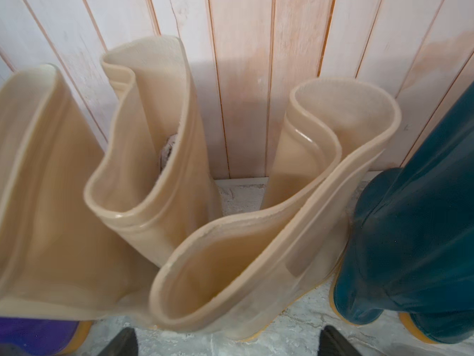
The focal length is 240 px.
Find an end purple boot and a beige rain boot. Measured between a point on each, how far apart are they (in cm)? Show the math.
End purple boot: pixel (49, 337), depth ≈ 27.7 cm
Beige rain boot: pixel (18, 253), depth ≈ 11.5 cm
Difference in the image plane ≈ 16.3 cm
Depth difference = 27.7 − 11.5 = 16.2 cm
Total distance = √(difference in the image plane² + depth difference²) = √(16.3² + 16.2²) = 23.0 cm
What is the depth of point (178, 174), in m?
0.121
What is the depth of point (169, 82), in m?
0.185
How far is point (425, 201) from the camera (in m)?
0.176
